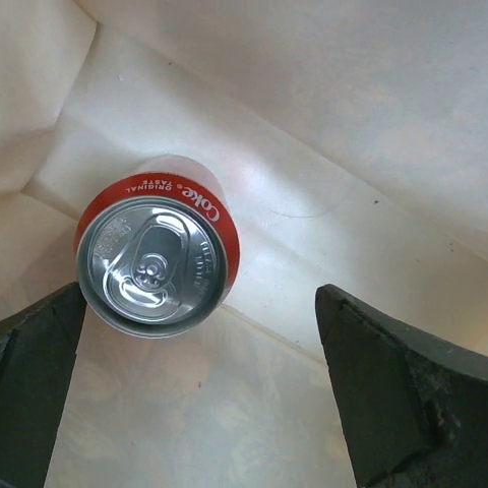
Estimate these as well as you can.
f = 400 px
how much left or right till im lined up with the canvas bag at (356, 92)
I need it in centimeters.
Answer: 6.5 centimeters to the right.
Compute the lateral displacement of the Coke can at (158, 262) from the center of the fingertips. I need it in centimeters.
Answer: 1.4 centimeters to the left.
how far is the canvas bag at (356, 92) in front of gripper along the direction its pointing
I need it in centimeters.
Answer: 7.5 centimeters.
